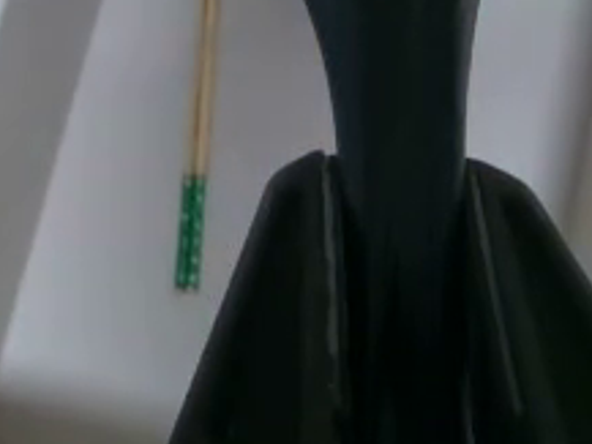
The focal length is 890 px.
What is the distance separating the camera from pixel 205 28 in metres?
0.572

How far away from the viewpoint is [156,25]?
57.1 centimetres

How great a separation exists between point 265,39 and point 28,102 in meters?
0.157

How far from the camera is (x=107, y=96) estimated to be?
56.4 cm

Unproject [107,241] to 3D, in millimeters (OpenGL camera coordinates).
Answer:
(-115, -12, -554)

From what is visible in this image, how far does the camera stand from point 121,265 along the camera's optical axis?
0.552 meters

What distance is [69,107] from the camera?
0.556 metres

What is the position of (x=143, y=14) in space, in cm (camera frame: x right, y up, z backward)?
(-9.6, 13.1, -56.9)

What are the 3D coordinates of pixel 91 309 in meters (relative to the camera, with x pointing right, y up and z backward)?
(-0.124, -0.053, -0.548)

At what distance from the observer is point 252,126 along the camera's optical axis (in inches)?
22.51

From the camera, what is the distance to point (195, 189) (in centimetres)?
56.1

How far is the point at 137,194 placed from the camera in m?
0.559

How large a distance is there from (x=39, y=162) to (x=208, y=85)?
0.116 metres

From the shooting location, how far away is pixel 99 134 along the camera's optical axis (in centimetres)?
56.1

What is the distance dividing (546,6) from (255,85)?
0.625 feet
